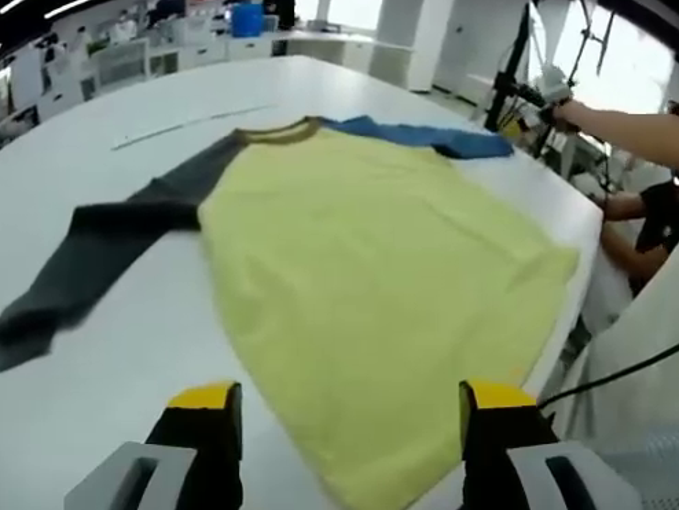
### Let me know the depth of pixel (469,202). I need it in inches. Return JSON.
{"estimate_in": 12.8}

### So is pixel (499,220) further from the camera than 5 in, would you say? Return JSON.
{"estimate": true}

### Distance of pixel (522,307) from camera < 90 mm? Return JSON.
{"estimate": false}

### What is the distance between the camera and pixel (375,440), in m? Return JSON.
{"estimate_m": 0.143}

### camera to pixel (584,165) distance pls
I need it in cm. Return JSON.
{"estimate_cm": 131.3}

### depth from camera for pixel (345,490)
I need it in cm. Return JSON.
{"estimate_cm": 12.1}

